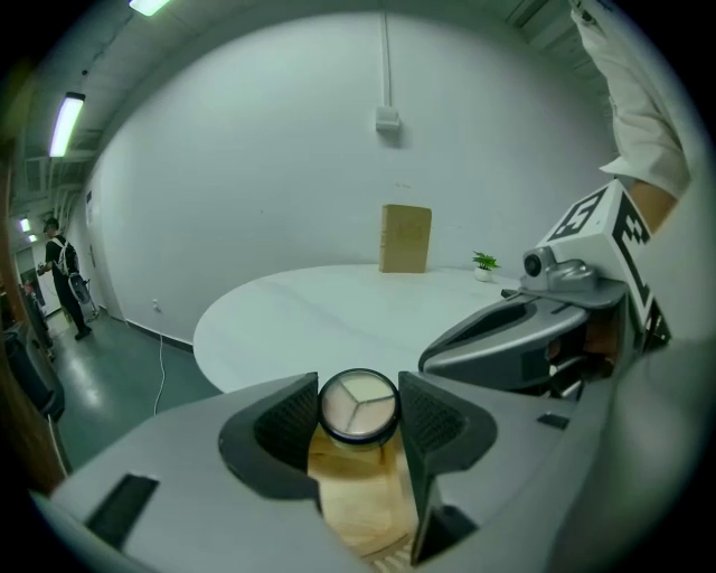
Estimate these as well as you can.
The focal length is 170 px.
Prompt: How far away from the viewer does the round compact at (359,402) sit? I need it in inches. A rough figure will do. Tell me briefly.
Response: The round compact at (359,402) has a depth from the camera of 4 inches.

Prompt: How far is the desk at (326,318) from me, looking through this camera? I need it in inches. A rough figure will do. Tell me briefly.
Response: Looking through the camera, the desk at (326,318) is about 12 inches away.

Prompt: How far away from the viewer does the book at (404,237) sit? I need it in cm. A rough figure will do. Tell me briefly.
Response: The camera is separated from the book at (404,237) by 52 centimeters.

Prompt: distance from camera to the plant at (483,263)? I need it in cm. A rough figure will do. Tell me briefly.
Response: The camera is separated from the plant at (483,263) by 49 centimeters.

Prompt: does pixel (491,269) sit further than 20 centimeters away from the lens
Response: yep

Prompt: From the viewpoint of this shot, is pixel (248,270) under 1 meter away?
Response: yep

